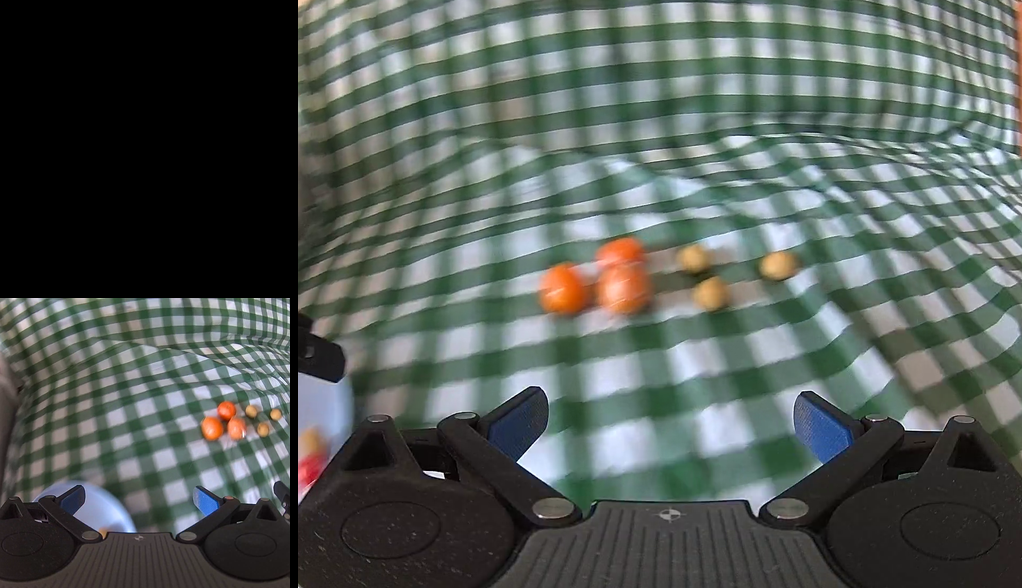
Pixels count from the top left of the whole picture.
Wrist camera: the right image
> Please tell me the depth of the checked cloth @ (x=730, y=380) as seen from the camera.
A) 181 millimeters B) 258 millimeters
B) 258 millimeters
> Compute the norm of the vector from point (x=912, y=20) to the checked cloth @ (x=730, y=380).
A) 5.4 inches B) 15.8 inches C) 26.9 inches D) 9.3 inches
C) 26.9 inches
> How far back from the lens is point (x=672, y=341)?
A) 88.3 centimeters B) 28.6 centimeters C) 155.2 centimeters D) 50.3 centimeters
B) 28.6 centimeters
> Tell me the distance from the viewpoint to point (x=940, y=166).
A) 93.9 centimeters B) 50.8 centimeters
B) 50.8 centimeters
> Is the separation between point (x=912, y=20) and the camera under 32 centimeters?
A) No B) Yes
A) No
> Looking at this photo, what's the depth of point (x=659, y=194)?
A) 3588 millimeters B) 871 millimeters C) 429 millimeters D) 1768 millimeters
C) 429 millimeters
